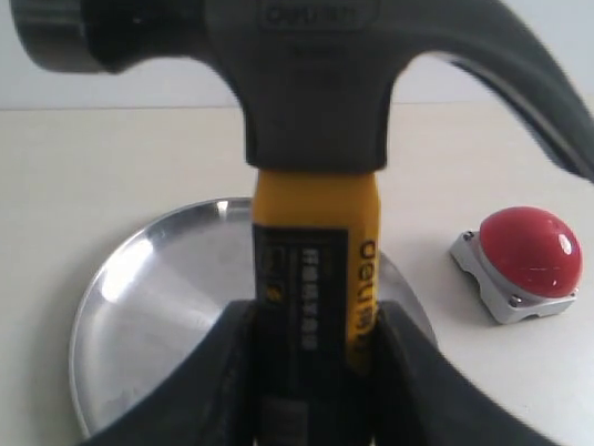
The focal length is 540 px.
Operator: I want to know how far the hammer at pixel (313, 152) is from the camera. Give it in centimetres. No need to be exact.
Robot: The distance between the lens and the hammer at pixel (313, 152) is 9 cm.
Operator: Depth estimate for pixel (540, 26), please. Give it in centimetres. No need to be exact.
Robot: Pixel (540, 26) lies at roughly 62 cm from the camera.
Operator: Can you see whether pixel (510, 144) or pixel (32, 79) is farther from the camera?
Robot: For pixel (510, 144) versus pixel (32, 79), the deeper object is pixel (510, 144).
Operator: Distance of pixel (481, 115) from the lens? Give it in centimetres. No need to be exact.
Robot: Pixel (481, 115) sits 70 cm from the camera.
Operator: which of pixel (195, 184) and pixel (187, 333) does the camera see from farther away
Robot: Of the pair pixel (195, 184) and pixel (187, 333), the one farther out is pixel (195, 184).
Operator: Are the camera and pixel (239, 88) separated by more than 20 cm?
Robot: nope
